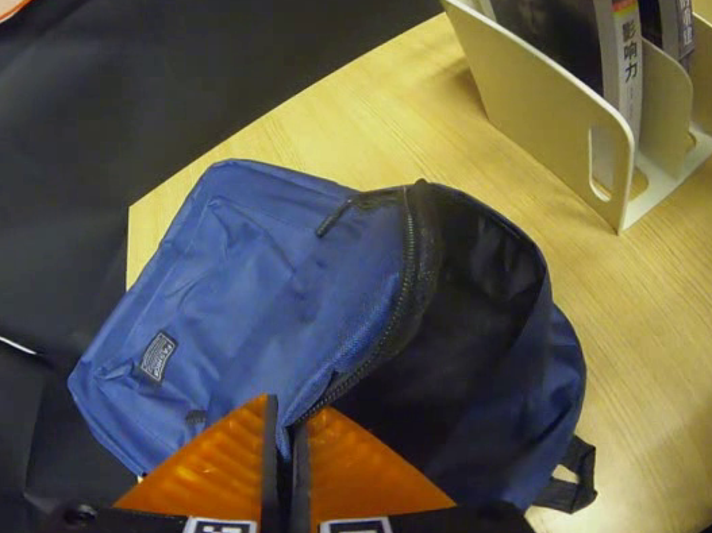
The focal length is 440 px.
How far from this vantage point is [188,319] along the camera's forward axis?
0.38 metres

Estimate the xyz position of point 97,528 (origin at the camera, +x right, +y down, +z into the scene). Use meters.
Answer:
(-0.044, 0.059, 0.057)

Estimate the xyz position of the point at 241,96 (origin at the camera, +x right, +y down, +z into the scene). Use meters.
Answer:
(-0.157, -0.276, 0.556)

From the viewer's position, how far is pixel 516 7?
0.28 meters

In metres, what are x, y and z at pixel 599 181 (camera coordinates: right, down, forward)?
(0.233, -0.082, 0.354)

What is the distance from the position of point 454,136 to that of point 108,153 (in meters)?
0.48

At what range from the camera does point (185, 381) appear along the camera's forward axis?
34.7 cm

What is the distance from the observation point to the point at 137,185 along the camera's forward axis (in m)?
0.60

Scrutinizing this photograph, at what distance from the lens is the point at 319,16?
49.9 centimetres

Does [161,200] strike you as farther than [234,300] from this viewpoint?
Yes

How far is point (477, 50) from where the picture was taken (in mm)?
351

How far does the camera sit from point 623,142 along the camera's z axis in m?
0.25

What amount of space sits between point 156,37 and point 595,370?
24.92 inches

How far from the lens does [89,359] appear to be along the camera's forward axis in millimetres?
371

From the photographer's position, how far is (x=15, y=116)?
419 millimetres

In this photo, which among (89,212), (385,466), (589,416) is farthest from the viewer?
(89,212)

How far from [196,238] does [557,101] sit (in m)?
0.37

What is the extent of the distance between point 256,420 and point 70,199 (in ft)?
2.02

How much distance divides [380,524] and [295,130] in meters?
0.58

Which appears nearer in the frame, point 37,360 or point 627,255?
point 627,255

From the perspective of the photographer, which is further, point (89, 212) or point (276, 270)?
point (89, 212)

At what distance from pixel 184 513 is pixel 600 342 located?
1.152 ft

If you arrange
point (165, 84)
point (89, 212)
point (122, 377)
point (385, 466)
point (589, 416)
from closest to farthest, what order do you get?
1. point (385, 466)
2. point (589, 416)
3. point (122, 377)
4. point (165, 84)
5. point (89, 212)
